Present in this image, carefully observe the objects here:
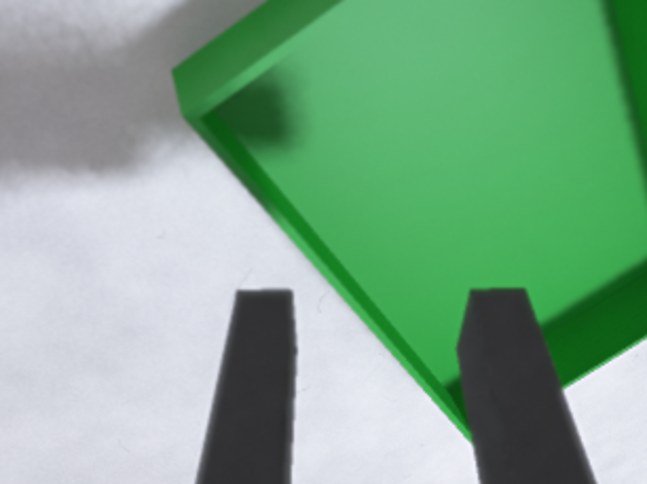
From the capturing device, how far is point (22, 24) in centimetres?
11.7

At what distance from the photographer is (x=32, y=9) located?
116 millimetres

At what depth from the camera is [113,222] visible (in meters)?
0.147

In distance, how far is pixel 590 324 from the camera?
0.696 ft

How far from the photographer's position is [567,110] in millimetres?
161

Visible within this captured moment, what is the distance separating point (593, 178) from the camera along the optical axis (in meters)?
0.179

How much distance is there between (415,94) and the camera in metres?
0.146

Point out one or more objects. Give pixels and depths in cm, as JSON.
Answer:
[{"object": "tray", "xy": [483, 108], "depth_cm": 15.3}]
